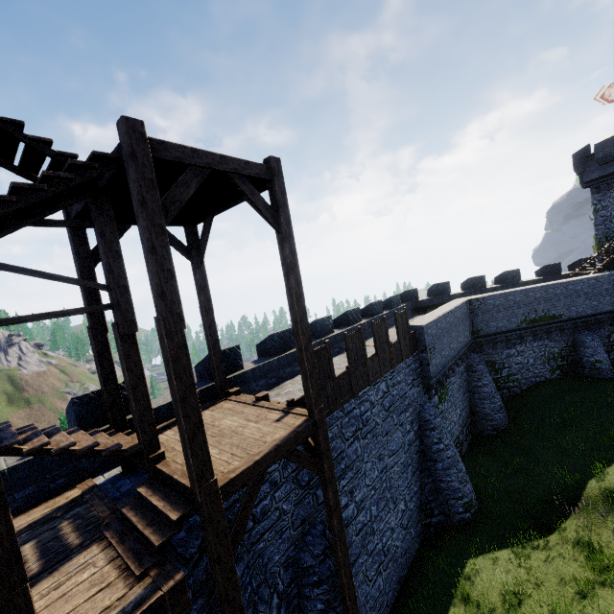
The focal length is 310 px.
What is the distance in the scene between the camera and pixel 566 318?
20906 millimetres

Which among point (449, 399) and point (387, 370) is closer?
point (387, 370)

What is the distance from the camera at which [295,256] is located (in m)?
7.02

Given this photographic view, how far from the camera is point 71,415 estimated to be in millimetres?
8062

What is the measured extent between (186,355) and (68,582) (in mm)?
3792

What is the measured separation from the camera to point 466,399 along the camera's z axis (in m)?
20.0

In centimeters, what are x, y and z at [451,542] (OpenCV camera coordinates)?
(605, 987, 1287)

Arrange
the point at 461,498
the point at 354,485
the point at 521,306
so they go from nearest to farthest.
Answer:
1. the point at 354,485
2. the point at 461,498
3. the point at 521,306

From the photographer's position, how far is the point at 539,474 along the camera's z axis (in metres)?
15.0

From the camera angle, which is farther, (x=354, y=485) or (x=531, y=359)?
(x=531, y=359)

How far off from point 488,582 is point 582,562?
3.24m

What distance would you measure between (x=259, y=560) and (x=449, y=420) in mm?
13726

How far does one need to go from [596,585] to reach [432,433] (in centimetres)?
628

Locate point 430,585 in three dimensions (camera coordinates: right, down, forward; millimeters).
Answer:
(4358, 9851, 10852)

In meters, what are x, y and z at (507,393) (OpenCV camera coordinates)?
(14.09, 6.08, 21.52)

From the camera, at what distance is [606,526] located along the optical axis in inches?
452

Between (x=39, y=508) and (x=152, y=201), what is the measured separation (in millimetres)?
7205

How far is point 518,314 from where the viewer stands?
67.8ft

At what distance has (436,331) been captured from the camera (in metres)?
15.6

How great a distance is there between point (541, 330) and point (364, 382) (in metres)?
17.7

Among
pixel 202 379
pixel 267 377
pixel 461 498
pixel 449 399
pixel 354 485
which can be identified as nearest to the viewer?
pixel 354 485

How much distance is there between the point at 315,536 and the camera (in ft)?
26.9

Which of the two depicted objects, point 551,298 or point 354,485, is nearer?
point 354,485
